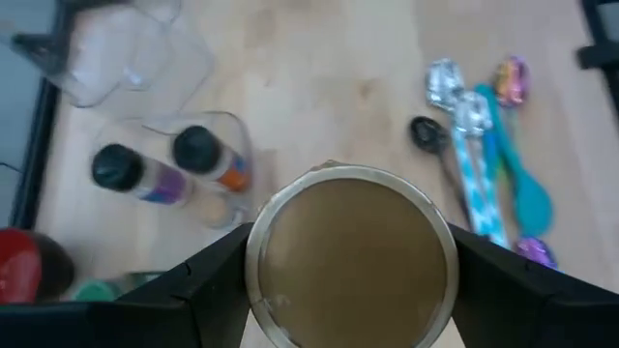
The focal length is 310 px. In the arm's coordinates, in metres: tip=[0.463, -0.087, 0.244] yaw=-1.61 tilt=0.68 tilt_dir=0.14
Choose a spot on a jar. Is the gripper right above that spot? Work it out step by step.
Jar: at (350, 256)
Spot straight below the gripper: (340, 231)
Gap right in the image ≈ 0.003 m
Gap up in the image ≈ -0.010 m
Image right, in the arm's axes = (cos(yaw), sin(yaw)) = (cos(-1.61), sin(-1.61)) = (-0.039, -0.999)
Image up, in the arm's axes = (-sin(yaw), cos(yaw)) = (0.999, -0.039)
Move = gap right × image right + gap up × image up = 0.003 × (-0.039, -0.999) + (-0.010) × (0.999, -0.039) = (-0.010, -0.003) m
New position = tip + move = (0.463, -0.087) + (-0.010, -0.003) = (0.453, -0.090) m
Distance to move = √((-0.010)² + (-0.003)²) = 0.010 m
Lined up (within 0.02 m)? 0.010 < 0.02, so yes
